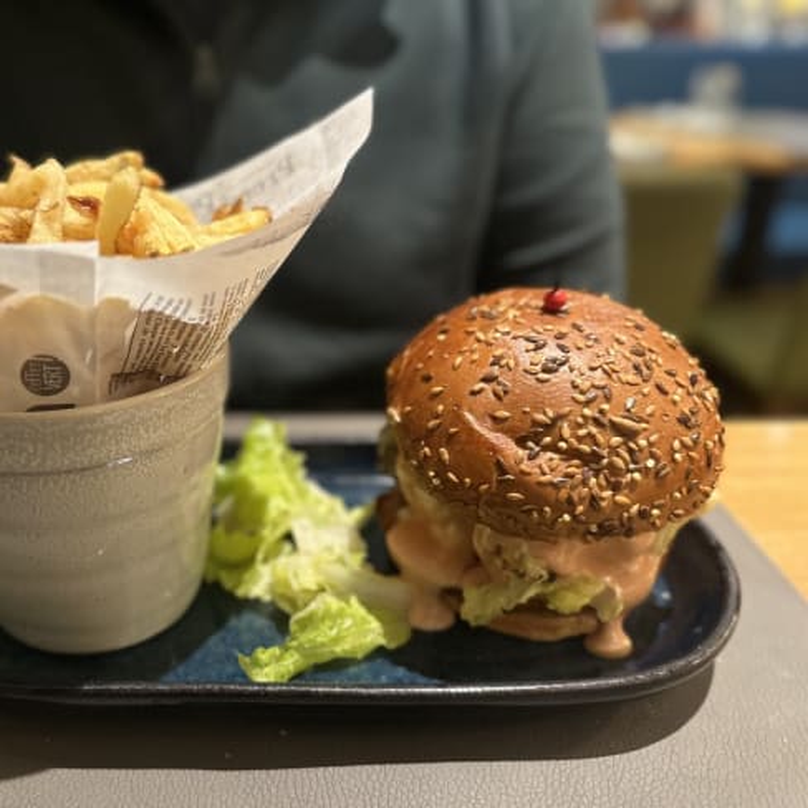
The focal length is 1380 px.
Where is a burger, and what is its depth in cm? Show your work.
Pixel: (545, 464)
Edges: (485, 626), (601, 298)
Size in pixels = √((601 - 485)² + (626 - 298)²) = 348 px
True size ≈ 11.3 cm
Distance = focal length × true size / size in pixels = 1380 × 11.3 / 348 = 44.8 cm
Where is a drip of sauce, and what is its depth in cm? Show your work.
Pixel: (610, 639)
Edges: (586, 648), (626, 634)
Size in pixels = √((626 - 586)² + (648 - 634)²) = 42 px
True size ≈ 1.4 cm
Distance = focal length × true size / size in pixels = 1380 × 1.4 / 42 = 46.0 cm
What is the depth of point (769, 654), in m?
0.470
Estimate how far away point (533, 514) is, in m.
0.434
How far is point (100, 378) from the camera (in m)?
0.407
